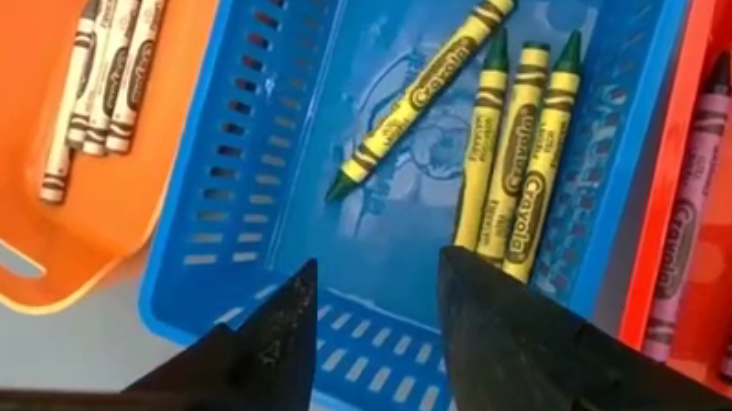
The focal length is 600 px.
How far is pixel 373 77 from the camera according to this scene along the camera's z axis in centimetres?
20.6

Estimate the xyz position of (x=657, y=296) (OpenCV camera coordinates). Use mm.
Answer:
(81, 25, 177)

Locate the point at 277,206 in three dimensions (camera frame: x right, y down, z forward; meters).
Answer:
(-0.032, 0.000, 0.213)

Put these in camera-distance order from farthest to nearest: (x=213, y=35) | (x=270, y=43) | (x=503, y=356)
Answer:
(x=270, y=43)
(x=213, y=35)
(x=503, y=356)

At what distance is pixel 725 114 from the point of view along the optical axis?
174 millimetres

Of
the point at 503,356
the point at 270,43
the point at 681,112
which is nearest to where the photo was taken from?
the point at 503,356

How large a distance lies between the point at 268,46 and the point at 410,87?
48 millimetres

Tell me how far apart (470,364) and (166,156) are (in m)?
0.172

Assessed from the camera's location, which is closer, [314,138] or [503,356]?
[503,356]

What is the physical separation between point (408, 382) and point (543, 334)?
4.00 inches

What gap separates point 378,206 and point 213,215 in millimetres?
57

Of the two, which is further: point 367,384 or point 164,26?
point 164,26

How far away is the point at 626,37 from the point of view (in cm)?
15.5

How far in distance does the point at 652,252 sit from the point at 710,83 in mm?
70

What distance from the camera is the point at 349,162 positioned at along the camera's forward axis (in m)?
0.202

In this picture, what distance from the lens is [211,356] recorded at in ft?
0.214

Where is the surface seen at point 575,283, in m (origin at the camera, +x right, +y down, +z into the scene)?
(0.047, 0.018, 0.142)

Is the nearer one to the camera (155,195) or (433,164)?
(433,164)

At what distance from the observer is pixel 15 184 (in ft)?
0.770

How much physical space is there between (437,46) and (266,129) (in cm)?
6.4

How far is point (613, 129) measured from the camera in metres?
0.145

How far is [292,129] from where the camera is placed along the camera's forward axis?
0.207m

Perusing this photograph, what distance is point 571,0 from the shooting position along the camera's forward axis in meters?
0.191
